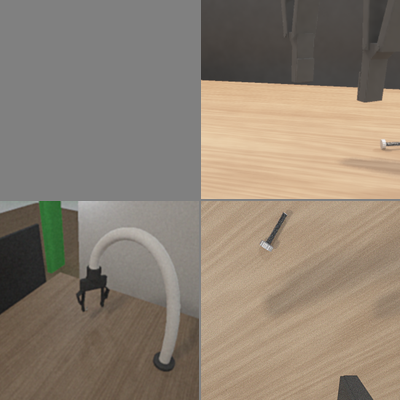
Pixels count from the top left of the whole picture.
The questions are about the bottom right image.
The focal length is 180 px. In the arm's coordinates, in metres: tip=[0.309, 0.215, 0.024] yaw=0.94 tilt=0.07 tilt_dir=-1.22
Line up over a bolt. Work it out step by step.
Bolt: at (273, 234)
Where the gripper would land: (269, 325)
Gap right in the picture ~ 0.005 m
Gap up in the picture ~ 0.088 m
Picture right, in the arm's axes = (cos(yaw), sin(yaw)) = (cos(0.94), sin(0.94)) = (0.590, 0.808)
Picture up, in the arm's axes = (-sin(yaw), cos(yaw)) = (-0.808, 0.590)
Move = gap right * picture right + gap up * picture up = 0.005 * (0.590, 0.808) + 0.088 * (-0.808, 0.590) = (-0.068, 0.056) m
New position = tip + move = (0.309, 0.215) + (-0.068, 0.056) = (0.241, 0.271) m
Length of the move = sqrt((-0.068)**2 + 0.056**2) = 0.088 m
Lined up already (within 0.02 m)? 0.088 >= 0.02, so no
